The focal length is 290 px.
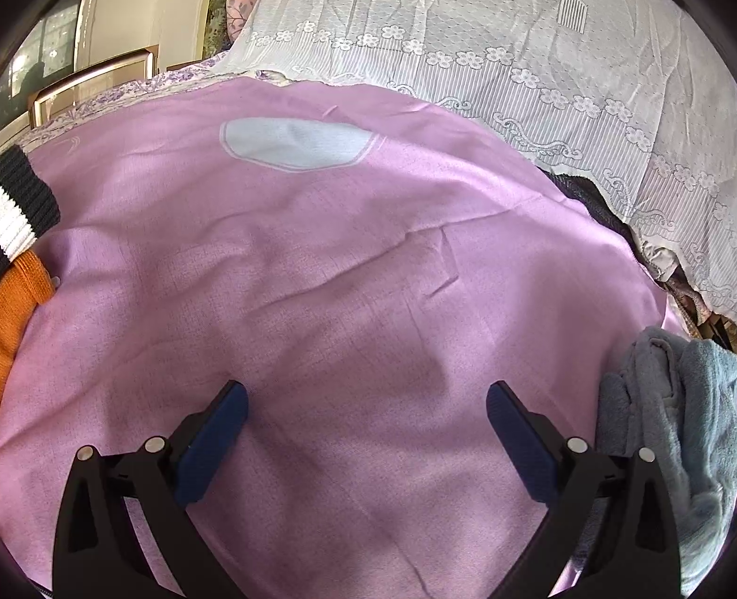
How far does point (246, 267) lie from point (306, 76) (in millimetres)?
583

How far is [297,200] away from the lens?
0.183 metres

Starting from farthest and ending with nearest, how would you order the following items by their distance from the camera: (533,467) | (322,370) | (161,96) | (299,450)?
(161,96) > (322,370) > (299,450) > (533,467)

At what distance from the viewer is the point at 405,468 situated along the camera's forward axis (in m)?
0.099

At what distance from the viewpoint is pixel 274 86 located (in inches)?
14.41

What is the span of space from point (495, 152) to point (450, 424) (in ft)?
1.192

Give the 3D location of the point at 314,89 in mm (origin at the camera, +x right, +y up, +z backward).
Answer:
(-93, 367, -399)

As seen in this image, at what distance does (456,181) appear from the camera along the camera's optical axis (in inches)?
9.79

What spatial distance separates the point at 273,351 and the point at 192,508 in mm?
75

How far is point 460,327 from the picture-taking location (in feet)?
0.487

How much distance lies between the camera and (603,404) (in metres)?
0.148

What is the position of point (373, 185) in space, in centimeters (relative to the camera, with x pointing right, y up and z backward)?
(0.4, 8.9, -21.4)

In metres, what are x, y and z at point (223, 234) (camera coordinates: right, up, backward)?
(-0.084, 0.038, -0.149)

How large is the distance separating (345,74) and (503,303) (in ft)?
1.915

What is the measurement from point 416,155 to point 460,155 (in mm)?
99

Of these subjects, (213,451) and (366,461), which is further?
(366,461)

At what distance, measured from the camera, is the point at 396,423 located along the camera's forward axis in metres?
0.109

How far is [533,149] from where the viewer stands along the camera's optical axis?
0.411 metres

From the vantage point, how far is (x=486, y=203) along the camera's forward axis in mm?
245

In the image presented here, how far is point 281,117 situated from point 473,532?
1.296ft

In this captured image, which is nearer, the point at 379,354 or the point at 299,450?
the point at 299,450

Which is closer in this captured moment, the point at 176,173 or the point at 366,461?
the point at 366,461

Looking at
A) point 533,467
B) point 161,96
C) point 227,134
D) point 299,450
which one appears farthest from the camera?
point 161,96
